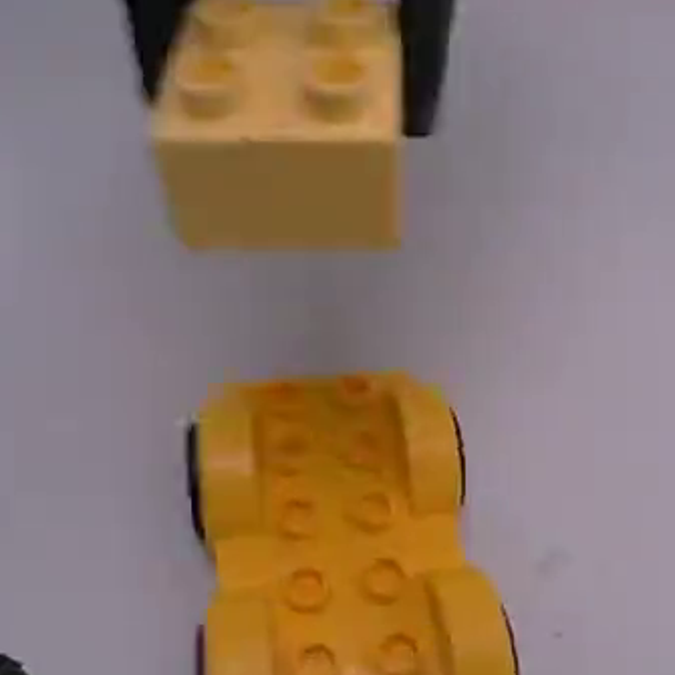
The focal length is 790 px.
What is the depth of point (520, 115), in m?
0.30
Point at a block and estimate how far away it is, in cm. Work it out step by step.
Location: (283, 188)
Edges: (152, 118), (401, 118)
Size in pixels = 401 - 152 = 249 px
Actual size ≈ 3.2 cm
Distance = focal length * actual size / size in pixels = 790 * 3.2 / 249 = 10.2 cm
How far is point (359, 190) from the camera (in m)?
0.10
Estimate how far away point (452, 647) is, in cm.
14.7
